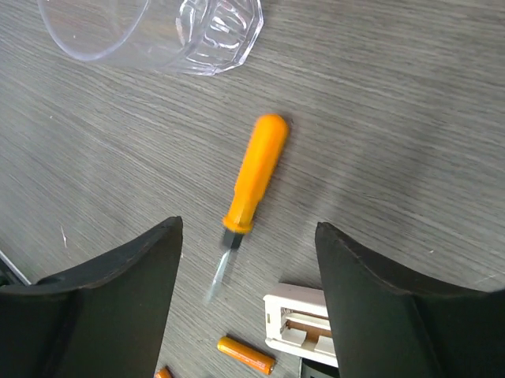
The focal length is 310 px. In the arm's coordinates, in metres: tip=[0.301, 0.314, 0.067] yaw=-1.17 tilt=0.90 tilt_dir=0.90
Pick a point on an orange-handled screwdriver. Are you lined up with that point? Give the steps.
Orange-handled screwdriver: at (256, 168)
Going straight down, the gripper lands at: (289, 210)
Gap right in the image ≈ -0.013 m
Gap up in the image ≈ 0.026 m
Image right, in the arm's axes = (cos(yaw), sin(yaw)) = (cos(-1.17), sin(-1.17)) = (0.390, -0.921)
Image up, in the arm's axes = (-sin(yaw), cos(yaw)) = (0.921, 0.390)
Move = gap right × image right + gap up × image up = -0.013 × (0.390, -0.921) + 0.026 × (0.921, 0.390) = (0.019, 0.022) m
Goal = tip + move = (0.301, 0.314) + (0.019, 0.022) = (0.320, 0.336) m
Length of the move = √(0.019² + 0.022²) = 0.029 m
Lined up (within 0.02 m)? 0.029 ≥ 0.02, so no
